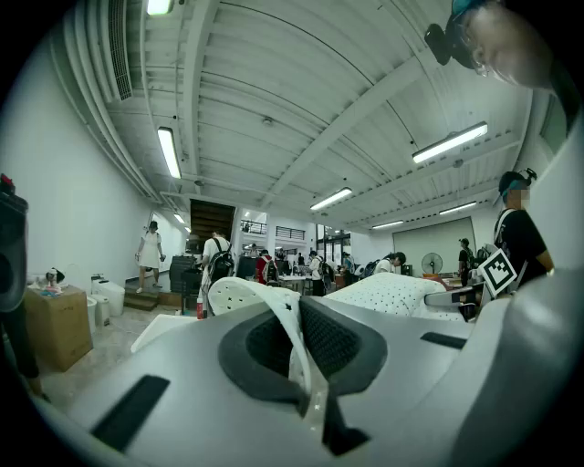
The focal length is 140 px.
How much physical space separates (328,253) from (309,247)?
0.886 meters

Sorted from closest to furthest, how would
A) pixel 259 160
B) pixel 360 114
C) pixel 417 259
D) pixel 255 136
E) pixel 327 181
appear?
pixel 360 114, pixel 255 136, pixel 259 160, pixel 327 181, pixel 417 259

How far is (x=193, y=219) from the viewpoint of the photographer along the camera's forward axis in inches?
139.61

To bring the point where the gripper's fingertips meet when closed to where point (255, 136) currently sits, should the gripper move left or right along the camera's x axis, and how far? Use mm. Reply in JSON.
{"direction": "left", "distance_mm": 571}

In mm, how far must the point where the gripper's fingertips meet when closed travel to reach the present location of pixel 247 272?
3646

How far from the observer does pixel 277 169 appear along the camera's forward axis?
243.2 centimetres

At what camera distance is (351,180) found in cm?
260.6

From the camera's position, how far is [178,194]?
8.592 ft

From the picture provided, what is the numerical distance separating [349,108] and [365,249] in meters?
5.852

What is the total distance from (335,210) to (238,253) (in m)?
3.011

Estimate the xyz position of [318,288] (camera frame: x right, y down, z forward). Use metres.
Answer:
(0.679, 1.670, 3.663)

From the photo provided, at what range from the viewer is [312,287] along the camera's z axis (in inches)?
153.50

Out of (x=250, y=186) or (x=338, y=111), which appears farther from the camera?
(x=250, y=186)

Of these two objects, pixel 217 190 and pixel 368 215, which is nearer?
pixel 217 190

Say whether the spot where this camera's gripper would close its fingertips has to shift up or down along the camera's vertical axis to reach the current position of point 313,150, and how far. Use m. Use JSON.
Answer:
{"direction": "up", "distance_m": 1.196}

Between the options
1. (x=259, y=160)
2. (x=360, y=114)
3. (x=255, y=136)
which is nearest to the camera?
(x=360, y=114)

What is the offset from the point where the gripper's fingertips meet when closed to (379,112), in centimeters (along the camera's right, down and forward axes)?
(98.3, -143.4, 105.2)

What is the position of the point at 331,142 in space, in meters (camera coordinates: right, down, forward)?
(0.465, -1.101, 1.533)

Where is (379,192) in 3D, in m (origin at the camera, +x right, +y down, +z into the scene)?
(1.895, -0.830, 2.751)

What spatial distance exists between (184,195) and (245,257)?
7.183ft

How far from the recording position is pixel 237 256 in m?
3.447

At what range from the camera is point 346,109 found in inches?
48.15

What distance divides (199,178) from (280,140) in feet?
5.547

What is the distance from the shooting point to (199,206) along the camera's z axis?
336.3 cm

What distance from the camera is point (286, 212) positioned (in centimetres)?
420.1

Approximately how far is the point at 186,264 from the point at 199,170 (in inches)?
82.32

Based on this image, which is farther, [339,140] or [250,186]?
[250,186]
